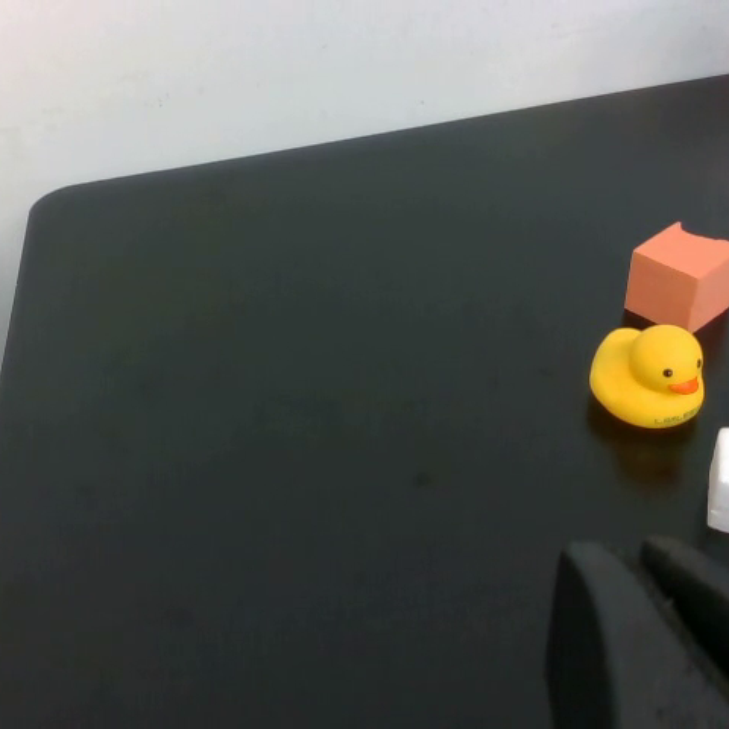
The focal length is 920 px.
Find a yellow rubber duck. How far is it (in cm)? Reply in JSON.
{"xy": [644, 372], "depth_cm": 41.4}
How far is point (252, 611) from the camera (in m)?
0.38
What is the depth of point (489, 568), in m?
0.38
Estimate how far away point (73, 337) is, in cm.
54.2
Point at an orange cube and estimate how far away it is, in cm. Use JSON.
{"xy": [682, 280], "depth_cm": 45.9}
